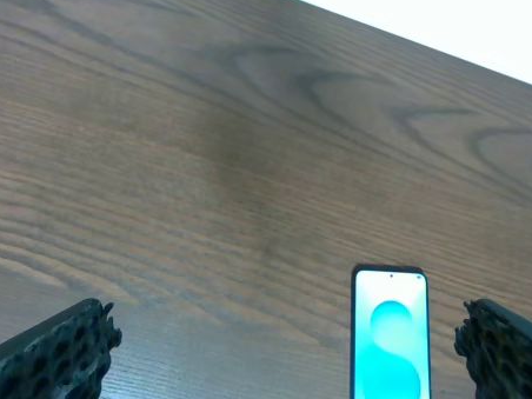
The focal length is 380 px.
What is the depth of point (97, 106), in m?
0.354
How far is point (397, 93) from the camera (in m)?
0.429
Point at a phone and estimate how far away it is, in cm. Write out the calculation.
Pixel: (391, 368)
Edge pixels: (351, 331), (429, 331)
Size in pixels = 429 - 351 = 78 px
Actual size: about 7.6 cm
Depth = focal length * actual size / size in pixels = 380 * 7.6 / 78 = 37.0 cm
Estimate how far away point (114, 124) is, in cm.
35.3
